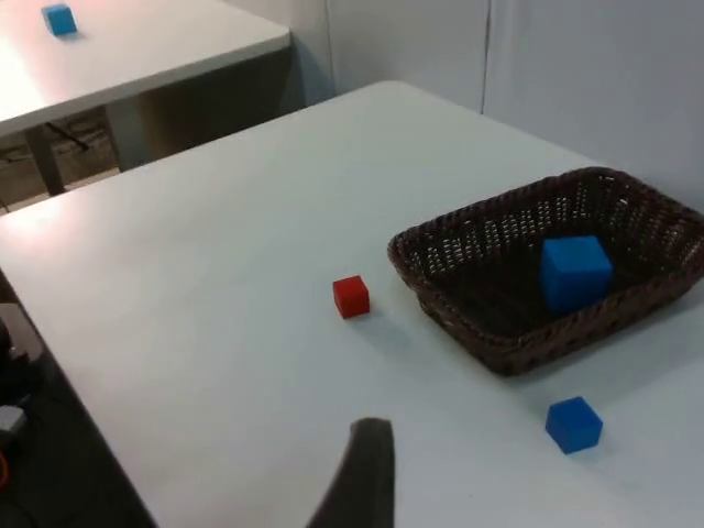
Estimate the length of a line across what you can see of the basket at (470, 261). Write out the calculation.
Actual span ~ 28.0 cm
Opposite edges: (429, 315), (694, 211)
Apparent span = sqrt((694 - 429)**2 + (315 - 211)**2) = 285 px
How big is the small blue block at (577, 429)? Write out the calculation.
Actual span ~ 4.2 cm
Opposite edges: (556, 404), (591, 447)
Apparent span = sqrt((591 - 556)**2 + (447 - 404)**2) = 55 px
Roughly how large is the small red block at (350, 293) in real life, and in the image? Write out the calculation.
Actual span ~ 3.9 cm
Opposite edges: (347, 278), (356, 315)
Apparent span = sqrt((356 - 347)**2 + (315 - 278)**2) = 38 px
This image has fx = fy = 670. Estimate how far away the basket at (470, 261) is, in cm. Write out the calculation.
Depth = focal length * actual span / apparent span = 670 * 28.0 / 285 = 65.8 cm
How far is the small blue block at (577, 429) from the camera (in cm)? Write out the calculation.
Depth = focal length * actual span / apparent span = 670 * 4.2 / 55 = 51.2 cm
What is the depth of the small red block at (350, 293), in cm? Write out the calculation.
Depth = focal length * actual span / apparent span = 670 * 3.9 / 38 = 68.8 cm
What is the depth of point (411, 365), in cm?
61.4
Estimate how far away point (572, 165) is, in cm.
89.0
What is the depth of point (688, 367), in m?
0.596
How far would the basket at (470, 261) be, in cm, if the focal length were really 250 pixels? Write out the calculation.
Depth = focal length * actual span / apparent span = 250 * 28.0 / 285 = 24.6 cm
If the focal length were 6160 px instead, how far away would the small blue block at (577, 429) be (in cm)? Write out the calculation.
Depth = focal length * actual span / apparent span = 6160 * 4.2 / 55 = 470.4 cm
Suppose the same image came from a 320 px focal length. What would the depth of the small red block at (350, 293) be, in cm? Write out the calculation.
Depth = focal length * actual span / apparent span = 320 * 3.9 / 38 = 32.8 cm
